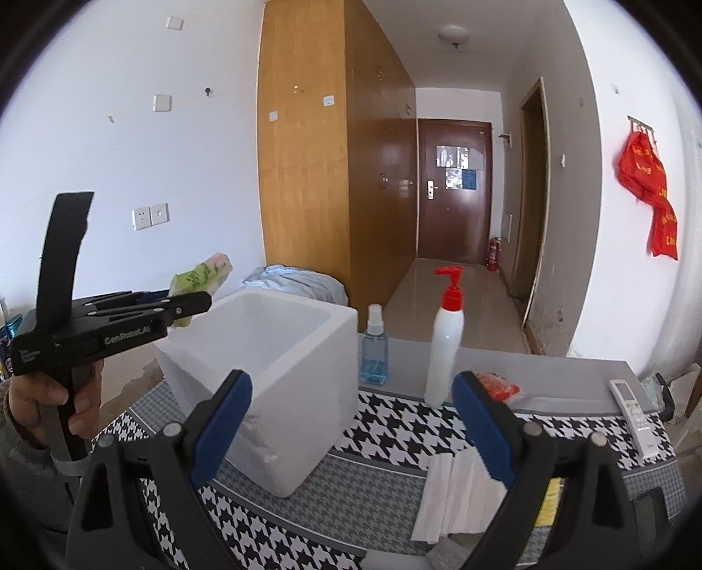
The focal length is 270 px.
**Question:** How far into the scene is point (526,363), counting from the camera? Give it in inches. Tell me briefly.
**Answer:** The distance from the camera to point (526,363) is 16.4 inches.

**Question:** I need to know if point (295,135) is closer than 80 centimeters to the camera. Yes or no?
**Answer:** no

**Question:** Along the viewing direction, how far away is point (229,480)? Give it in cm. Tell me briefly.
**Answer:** Seen from the camera, point (229,480) lies at a depth of 24.0 centimeters.

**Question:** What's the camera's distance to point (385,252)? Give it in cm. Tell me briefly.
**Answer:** Point (385,252) has a depth from the camera of 216.1 centimeters.

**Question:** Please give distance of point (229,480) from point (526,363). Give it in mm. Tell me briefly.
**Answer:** Measured in 3D, the distance from point (229,480) to point (526,363) is 515 millimeters.

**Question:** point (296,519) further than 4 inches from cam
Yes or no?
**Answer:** yes

